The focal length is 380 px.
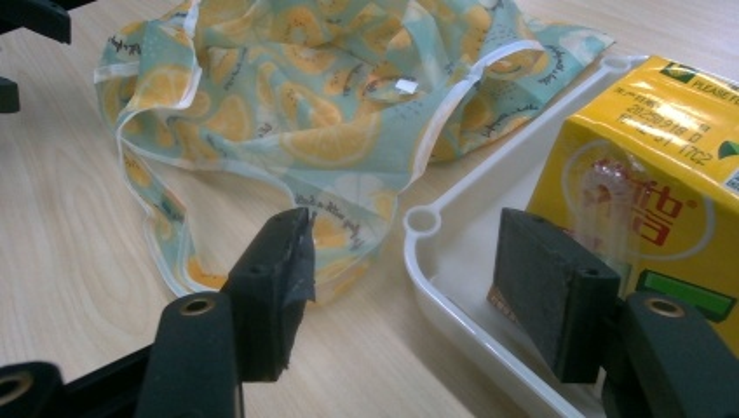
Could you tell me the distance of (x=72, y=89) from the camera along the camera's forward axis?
0.32m

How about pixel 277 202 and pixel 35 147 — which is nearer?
pixel 277 202

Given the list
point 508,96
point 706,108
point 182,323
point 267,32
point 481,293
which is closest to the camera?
point 182,323

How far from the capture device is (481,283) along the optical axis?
0.19 metres

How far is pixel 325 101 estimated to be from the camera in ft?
0.94

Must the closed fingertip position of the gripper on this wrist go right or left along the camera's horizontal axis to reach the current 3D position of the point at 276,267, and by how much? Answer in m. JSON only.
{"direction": "left", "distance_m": 0.027}

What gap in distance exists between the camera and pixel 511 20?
7.41 inches

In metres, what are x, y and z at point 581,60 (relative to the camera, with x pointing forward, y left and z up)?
(0.270, -0.153, 0.108)

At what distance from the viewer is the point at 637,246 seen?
0.317 feet

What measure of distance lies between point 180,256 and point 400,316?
11.2 cm

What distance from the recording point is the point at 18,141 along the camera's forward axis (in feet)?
0.93

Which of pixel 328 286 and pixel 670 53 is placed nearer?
pixel 328 286

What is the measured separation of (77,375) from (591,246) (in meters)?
0.22

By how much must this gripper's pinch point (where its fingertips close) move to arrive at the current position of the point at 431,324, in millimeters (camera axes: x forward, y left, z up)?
(65, -21, -45)

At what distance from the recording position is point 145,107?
215 millimetres

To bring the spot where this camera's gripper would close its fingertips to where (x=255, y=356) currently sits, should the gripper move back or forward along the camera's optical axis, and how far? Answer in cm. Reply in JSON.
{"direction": "back", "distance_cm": 4.1}

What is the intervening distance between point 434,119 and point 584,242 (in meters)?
0.09

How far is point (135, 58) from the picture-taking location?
8.90 inches

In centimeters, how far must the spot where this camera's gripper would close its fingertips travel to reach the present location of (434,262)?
8.1

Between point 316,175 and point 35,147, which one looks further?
point 35,147

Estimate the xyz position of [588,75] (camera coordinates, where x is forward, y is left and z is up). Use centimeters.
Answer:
(27.6, -16.2, 9.9)

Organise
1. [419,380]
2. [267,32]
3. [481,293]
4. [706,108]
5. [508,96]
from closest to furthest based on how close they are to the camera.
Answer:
1. [706,108]
2. [419,380]
3. [481,293]
4. [508,96]
5. [267,32]

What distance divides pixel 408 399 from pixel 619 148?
12.6 cm

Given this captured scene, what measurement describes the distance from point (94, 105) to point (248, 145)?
0.641 ft

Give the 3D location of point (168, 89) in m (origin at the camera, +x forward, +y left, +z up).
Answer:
(0.220, 0.117, 0.071)

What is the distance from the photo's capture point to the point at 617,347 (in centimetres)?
6.6

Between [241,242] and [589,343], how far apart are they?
0.18 meters
